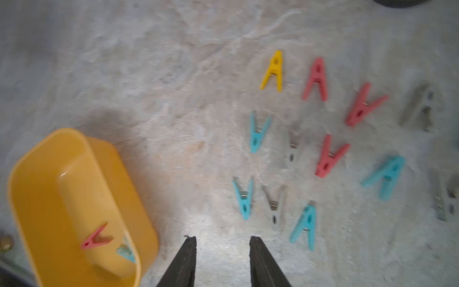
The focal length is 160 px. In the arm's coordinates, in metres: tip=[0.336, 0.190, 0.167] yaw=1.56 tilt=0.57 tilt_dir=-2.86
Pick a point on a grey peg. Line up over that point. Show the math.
Grey peg: at (275, 205)
Spot straight below the gripper: (241, 196)
Offset right in the image: about 0.049 m
Offset up in the image: about -0.011 m
Image right, in the arm's axes = (cos(yaw), sin(yaw)) = (cos(1.56), sin(1.56)) = (0.011, 1.000)
Image up, in the arm's axes = (-sin(yaw), cos(yaw)) = (-1.000, 0.011)
Move = offset right * image right + offset up * image up = 0.049 * (0.011, 1.000) + (-0.011) * (-1.000, 0.011) = (0.012, 0.049) m
New position = tip + move = (0.336, 0.190) + (0.012, 0.049) = (0.348, 0.239) m
Distance to move = sqrt(0.012^2 + 0.049^2) = 0.050 m
Lined up before moving (within 0.02 m)? 0.050 >= 0.02, so no
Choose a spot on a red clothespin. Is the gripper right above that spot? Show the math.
Red clothespin: at (361, 110)
Spot straight below the gripper: (241, 196)
Offset right in the image: about 0.159 m
Offset up in the image: about 0.114 m
Image right, in the arm's axes = (cos(yaw), sin(yaw)) = (cos(1.56), sin(1.56)) = (0.011, 1.000)
Image up, in the arm's axes = (-sin(yaw), cos(yaw)) = (-1.000, 0.011)
Move = offset right * image right + offset up * image up = 0.159 * (0.011, 1.000) + 0.114 * (-1.000, 0.011) = (-0.112, 0.160) m
New position = tip + move = (0.336, 0.190) + (-0.112, 0.160) = (0.224, 0.350) m
Distance to move = sqrt((-0.112)^2 + 0.160^2) = 0.195 m
Lined up (within 0.02 m)? 0.195 >= 0.02, so no
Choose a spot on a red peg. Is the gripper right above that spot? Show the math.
Red peg: at (318, 78)
Spot straight below the gripper: (241, 196)
Offset right in the image: about 0.107 m
Offset up in the image: about 0.157 m
Image right, in the arm's axes = (cos(yaw), sin(yaw)) = (cos(1.56), sin(1.56)) = (0.011, 1.000)
Image up, in the arm's axes = (-sin(yaw), cos(yaw)) = (-1.000, 0.011)
Move = offset right * image right + offset up * image up = 0.107 * (0.011, 1.000) + 0.157 * (-1.000, 0.011) = (-0.156, 0.109) m
New position = tip + move = (0.336, 0.190) + (-0.156, 0.109) = (0.180, 0.299) m
Distance to move = sqrt((-0.156)^2 + 0.109^2) = 0.190 m
Lined up (within 0.02 m)? 0.190 >= 0.02, so no
